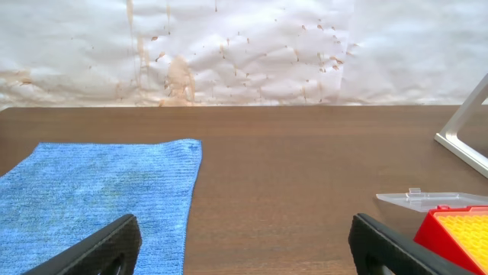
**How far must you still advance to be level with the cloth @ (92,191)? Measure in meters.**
Close to 0.189 m.

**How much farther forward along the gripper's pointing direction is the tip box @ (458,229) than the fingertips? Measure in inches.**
4.4 in or so.

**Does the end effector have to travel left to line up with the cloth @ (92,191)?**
Yes.

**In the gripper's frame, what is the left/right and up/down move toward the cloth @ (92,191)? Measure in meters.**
To line the gripper up with the cloth @ (92,191) in its own frame, it should move 0.216 m to the left and 0.145 m down.

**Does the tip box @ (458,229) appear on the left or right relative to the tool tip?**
For the tip box @ (458,229), it's right.

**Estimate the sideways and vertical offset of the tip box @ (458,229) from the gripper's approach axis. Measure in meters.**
It's 0.201 m to the right and 0.106 m down in the gripper's frame.

